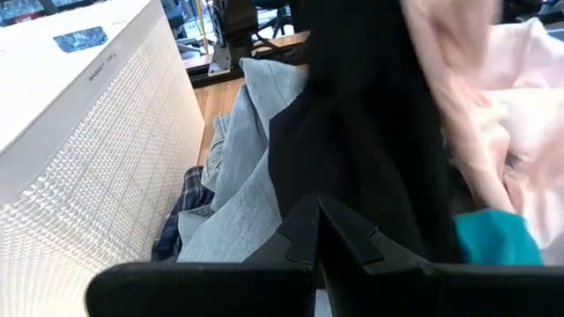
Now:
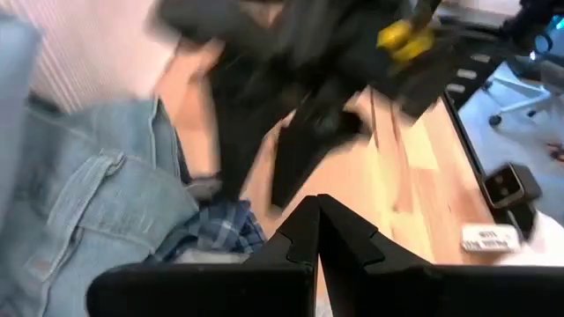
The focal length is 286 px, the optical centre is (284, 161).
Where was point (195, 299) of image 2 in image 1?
on the gripper
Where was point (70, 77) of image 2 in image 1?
[116, 232]
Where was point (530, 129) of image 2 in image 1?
out of view
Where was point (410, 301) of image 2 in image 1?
on the gripper
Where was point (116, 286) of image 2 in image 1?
on the gripper
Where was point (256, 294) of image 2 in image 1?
on the gripper
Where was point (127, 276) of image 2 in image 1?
on the gripper
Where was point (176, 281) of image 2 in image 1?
on the gripper
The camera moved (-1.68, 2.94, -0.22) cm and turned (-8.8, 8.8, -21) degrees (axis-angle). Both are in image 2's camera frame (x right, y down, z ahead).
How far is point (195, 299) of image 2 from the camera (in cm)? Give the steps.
Match in image 1: it moves with the camera, so can't triangulate
Estimated depth: about 3.6 cm
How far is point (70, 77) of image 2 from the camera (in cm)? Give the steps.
Match in image 1: (116, 232)
Lens distortion: small
Corrected for the turn = (116, 232) rotated by (8.8, -8.8, 21) degrees = (45, 114)
Shift in y = 114 - 77 = 37 px
Pixels from centre = 114 - 161 = -47 px
Depth = (focal length * move down - pixels from centre * move ahead) / shift = (286 * 2.94 - (-47) * (-0.22)) / 37 = (840.84 - 10.34) / 37 = 830.5 / 37 = 22.4 cm
